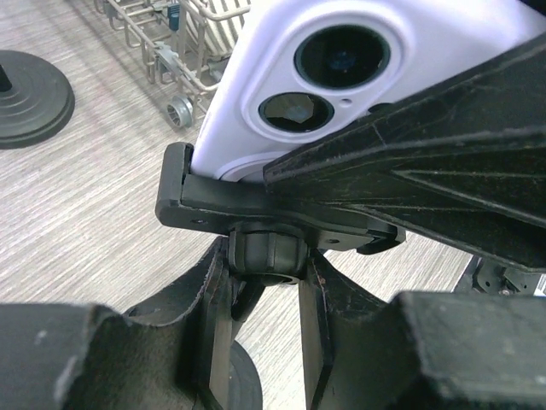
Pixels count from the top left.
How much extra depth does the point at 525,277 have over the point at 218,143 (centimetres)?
32.6 cm

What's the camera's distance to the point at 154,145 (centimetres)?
35.3 cm

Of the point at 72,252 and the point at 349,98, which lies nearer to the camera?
The point at 349,98

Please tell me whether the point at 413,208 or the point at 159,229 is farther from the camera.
The point at 159,229

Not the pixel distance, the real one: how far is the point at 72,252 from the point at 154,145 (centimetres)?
13.2 cm

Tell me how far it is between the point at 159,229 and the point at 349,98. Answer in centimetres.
28.3 cm

